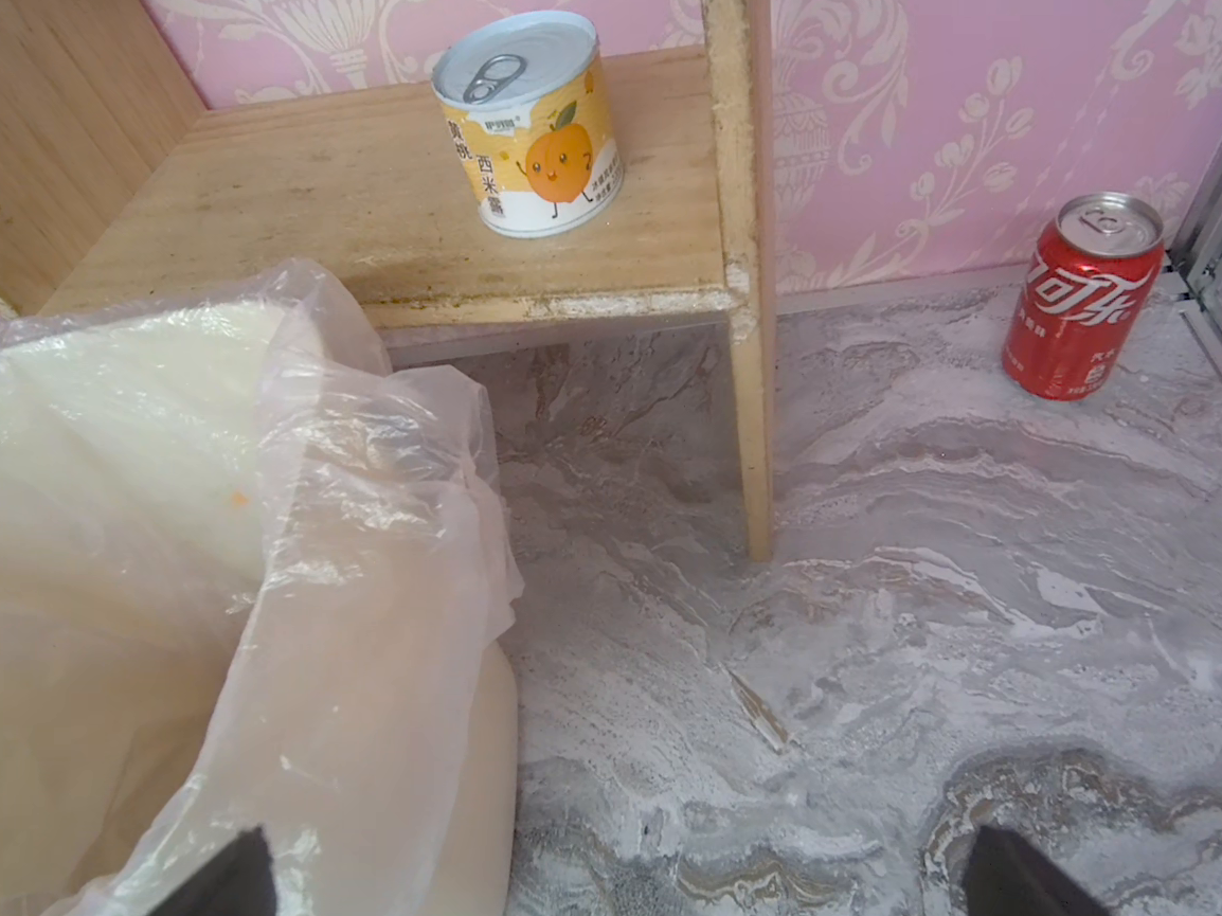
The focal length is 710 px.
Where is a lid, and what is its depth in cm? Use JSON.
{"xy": [518, 60], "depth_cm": 30.9}
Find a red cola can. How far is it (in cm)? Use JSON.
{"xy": [1096, 263], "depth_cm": 40.4}
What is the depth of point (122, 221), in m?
0.427
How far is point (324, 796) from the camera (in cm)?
16.4
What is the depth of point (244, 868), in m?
0.088
